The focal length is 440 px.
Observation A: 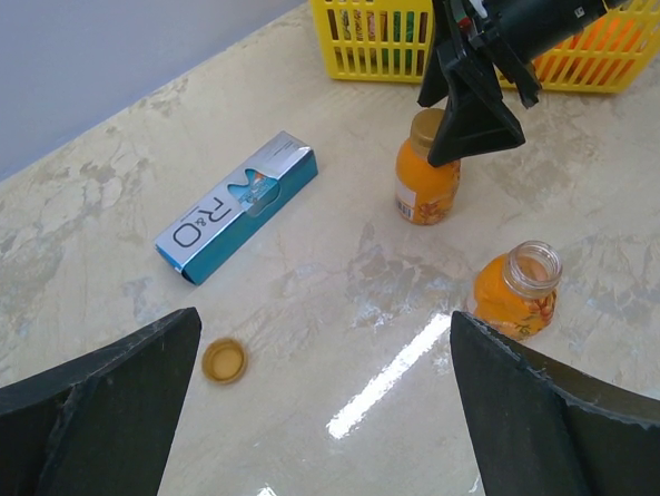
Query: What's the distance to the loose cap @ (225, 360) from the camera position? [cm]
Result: 40.0
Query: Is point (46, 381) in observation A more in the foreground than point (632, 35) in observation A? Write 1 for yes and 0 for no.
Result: 1
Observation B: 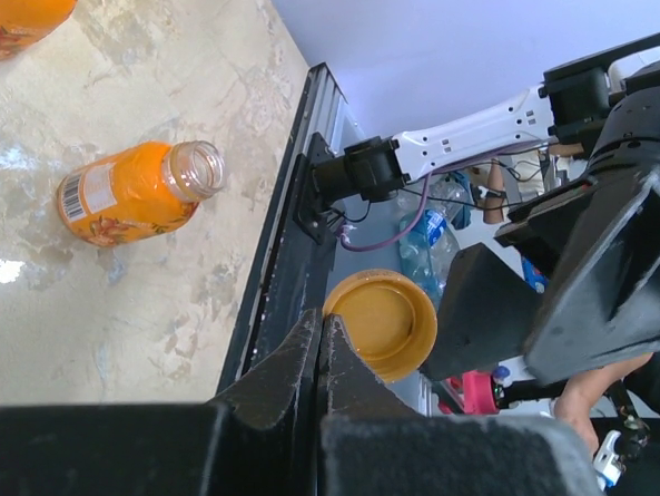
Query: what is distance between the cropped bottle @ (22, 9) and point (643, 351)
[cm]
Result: 35.2
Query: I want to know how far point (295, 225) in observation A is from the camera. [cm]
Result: 47.0
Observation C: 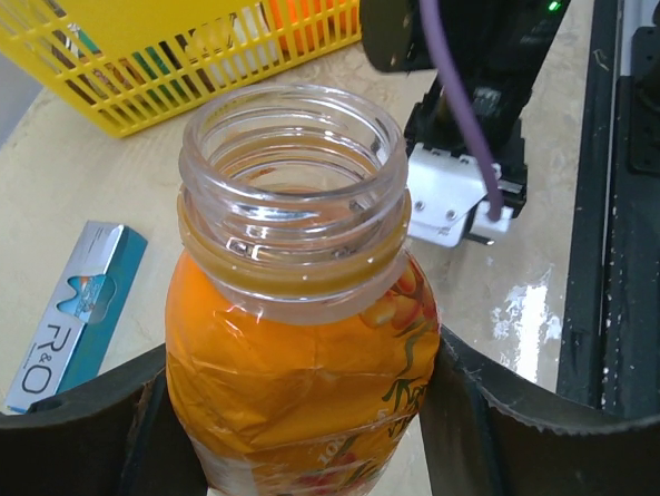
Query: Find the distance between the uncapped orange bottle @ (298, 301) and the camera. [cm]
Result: 7.0
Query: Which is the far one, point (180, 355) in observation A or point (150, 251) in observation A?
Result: point (150, 251) in observation A
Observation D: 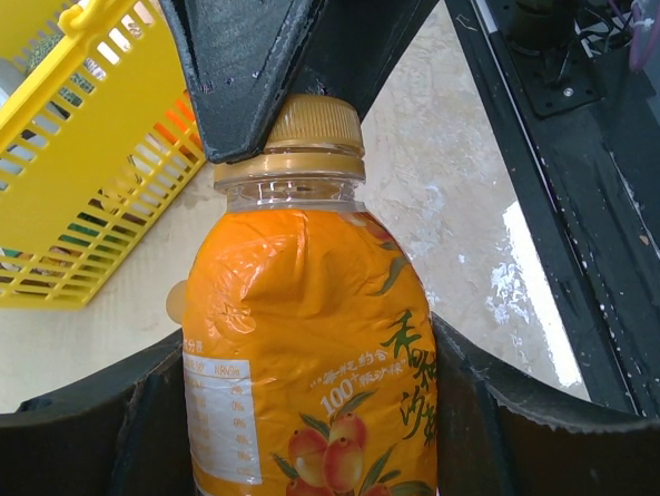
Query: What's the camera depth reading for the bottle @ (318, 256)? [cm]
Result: 9.5
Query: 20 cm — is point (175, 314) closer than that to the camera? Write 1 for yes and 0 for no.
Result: 0
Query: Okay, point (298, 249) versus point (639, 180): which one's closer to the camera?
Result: point (298, 249)
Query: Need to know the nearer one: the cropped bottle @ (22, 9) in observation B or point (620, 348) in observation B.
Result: point (620, 348) in observation B
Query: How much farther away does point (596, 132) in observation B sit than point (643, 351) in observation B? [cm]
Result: 34.0
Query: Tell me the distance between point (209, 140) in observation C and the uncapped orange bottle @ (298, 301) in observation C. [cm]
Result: 3.3
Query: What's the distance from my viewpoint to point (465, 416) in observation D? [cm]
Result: 9.1
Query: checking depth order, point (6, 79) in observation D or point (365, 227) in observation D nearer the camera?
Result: point (365, 227) in observation D
